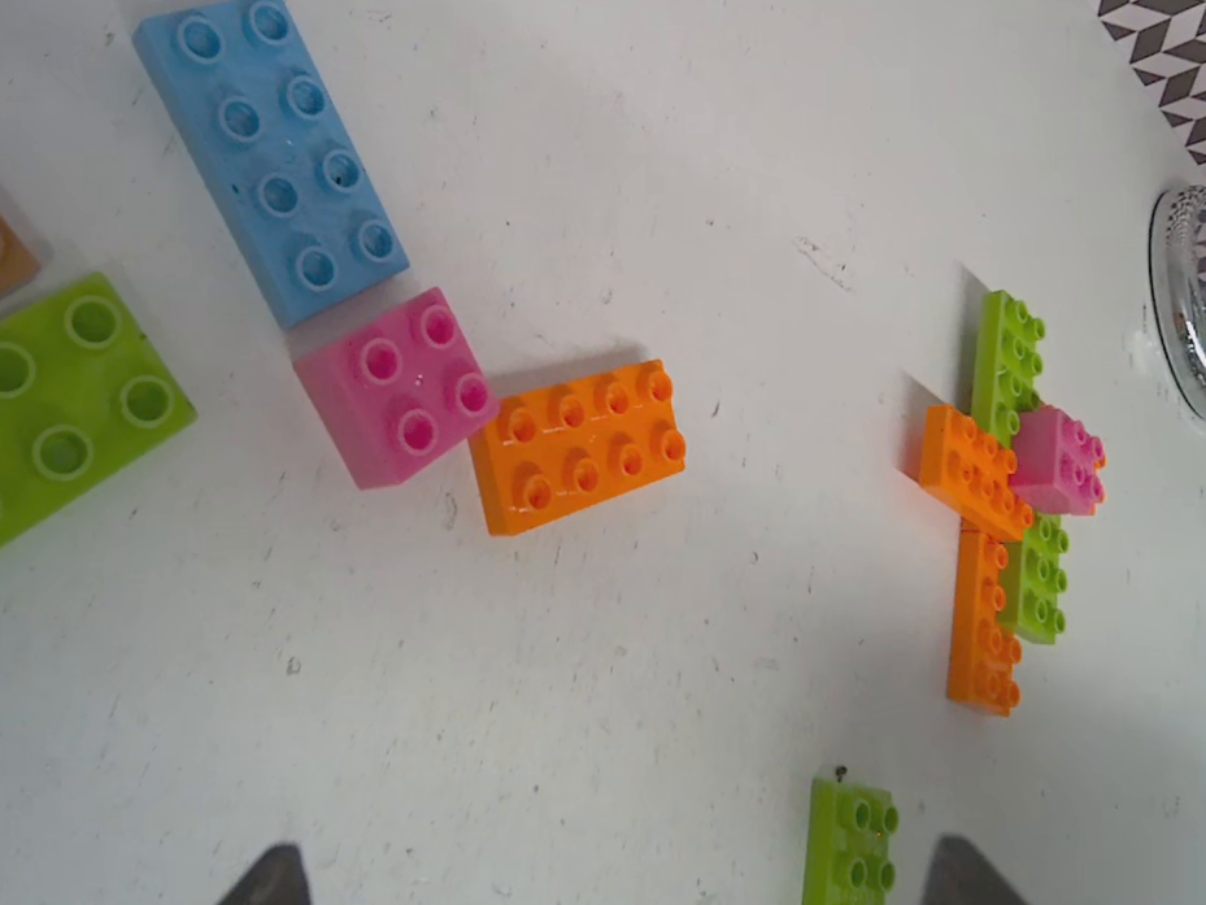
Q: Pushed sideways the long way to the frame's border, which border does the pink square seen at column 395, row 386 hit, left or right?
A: right
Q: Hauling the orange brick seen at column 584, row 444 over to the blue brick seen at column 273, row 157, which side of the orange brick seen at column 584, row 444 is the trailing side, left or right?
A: right
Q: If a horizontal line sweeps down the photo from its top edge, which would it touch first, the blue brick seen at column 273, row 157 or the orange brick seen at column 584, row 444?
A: the blue brick
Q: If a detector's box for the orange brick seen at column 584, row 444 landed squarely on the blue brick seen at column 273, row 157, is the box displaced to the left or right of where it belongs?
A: left
